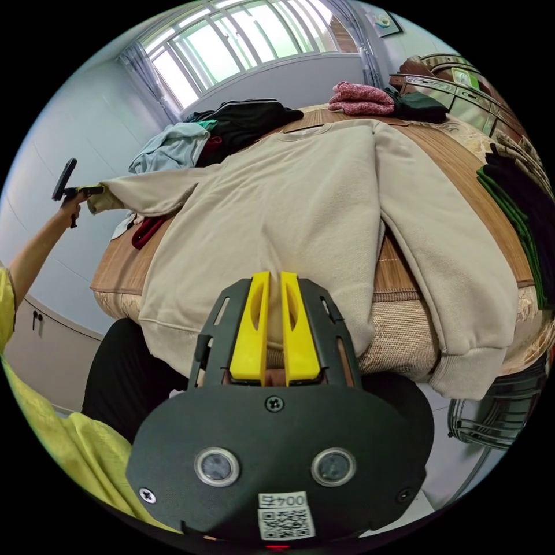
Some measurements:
the point at (251, 374) camera range	60mm
the point at (311, 147) camera depth	328mm
measured depth of the point at (398, 339)	130mm
the point at (390, 353) camera range	130mm
nearest pick (the point at (225, 248), the point at (157, 257))	The point at (225, 248)
the point at (395, 319) z-depth	139mm
distance between the point at (390, 353) and the point at (225, 248)	275mm
